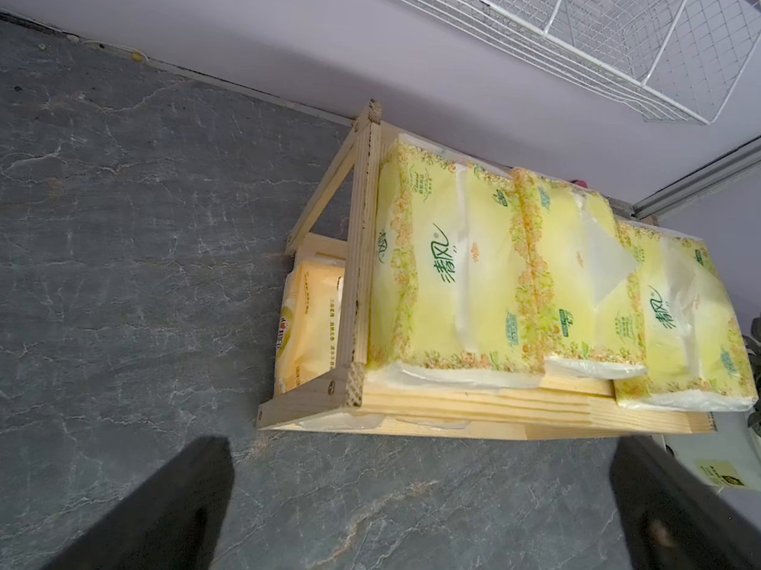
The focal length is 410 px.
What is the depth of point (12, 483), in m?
0.284
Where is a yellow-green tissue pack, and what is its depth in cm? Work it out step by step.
Position in the image: (451, 303)
Edges: (454, 384), (467, 158)
Apparent size = sqrt((467 - 454)^2 + (384 - 158)^2) = 226 px
Actual size: about 12.9 cm
Distance = focal length * actual size / apparent size = 410 * 12.9 / 226 = 23.4 cm
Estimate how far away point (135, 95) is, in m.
0.430
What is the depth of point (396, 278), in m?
0.205
